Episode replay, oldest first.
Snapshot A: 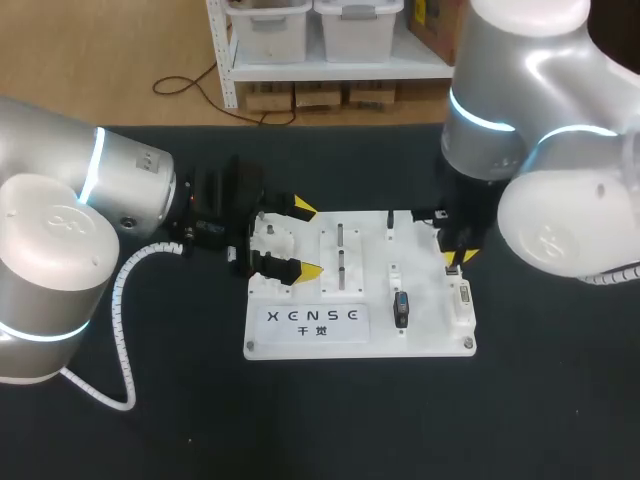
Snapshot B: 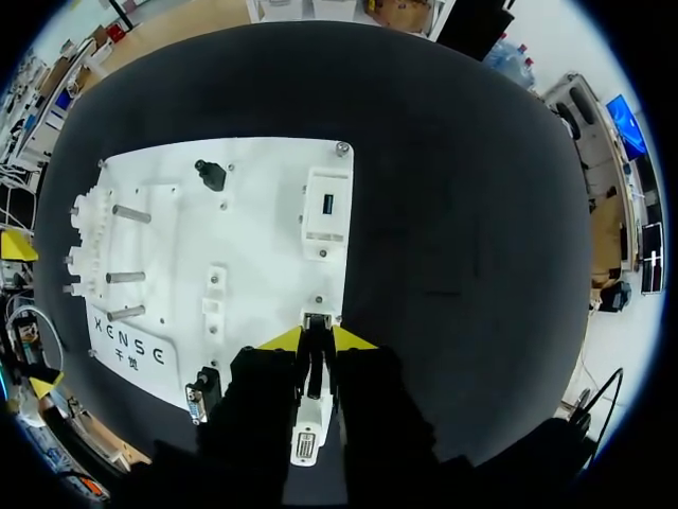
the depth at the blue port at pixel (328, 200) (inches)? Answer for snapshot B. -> 5.4
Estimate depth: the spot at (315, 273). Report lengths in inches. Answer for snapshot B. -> 6.0
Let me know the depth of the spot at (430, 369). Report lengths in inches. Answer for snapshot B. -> 6.1
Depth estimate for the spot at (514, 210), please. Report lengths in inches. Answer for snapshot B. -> 6.5
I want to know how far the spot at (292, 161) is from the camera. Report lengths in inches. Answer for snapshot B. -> 6.2
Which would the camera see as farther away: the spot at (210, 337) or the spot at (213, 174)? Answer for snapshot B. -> spot at (210, 337)
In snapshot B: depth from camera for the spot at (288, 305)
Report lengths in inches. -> 6.0
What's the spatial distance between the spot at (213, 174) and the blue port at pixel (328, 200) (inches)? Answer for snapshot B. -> 3.0
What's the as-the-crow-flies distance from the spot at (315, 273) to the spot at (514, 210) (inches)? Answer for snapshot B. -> 8.1
